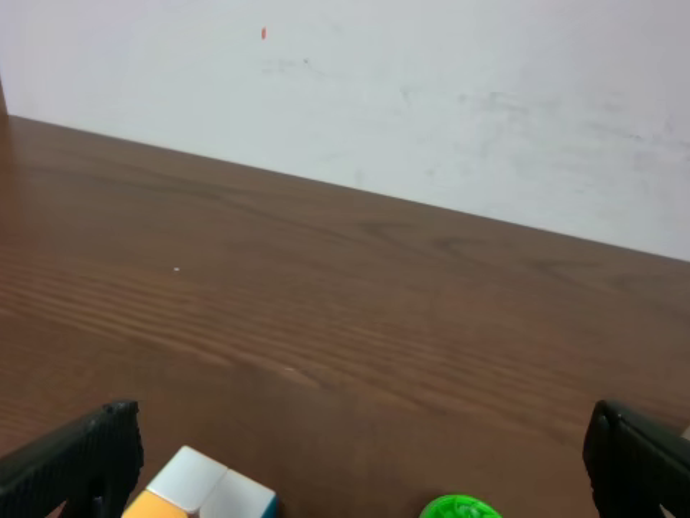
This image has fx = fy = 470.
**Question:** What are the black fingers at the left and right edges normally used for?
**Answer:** Gripping objects

**Question:** how much farther is the spot at column 135, row 131 compared to the spot at column 0, row 328
**Answer:** 310mm

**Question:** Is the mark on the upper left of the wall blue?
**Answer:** No, the mark on the wall is red-orange.

**Question:** The spot at column 509, row 108 is less than 800mm from camera, true?
**Answer:** yes

**Question:** From where this photo was taken, how far away is the colourful cube at column 193, row 487?
**Answer:** 198mm

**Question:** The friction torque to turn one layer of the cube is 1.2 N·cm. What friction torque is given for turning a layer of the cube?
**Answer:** It's given as 1.2 N·cm.

**Question:** Determine whether the spot at column 256, row 253 or the spot at column 168, row 406 is closer to the camera.
**Answer:** the spot at column 168, row 406

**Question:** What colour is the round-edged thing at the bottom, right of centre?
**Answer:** It's bright green.

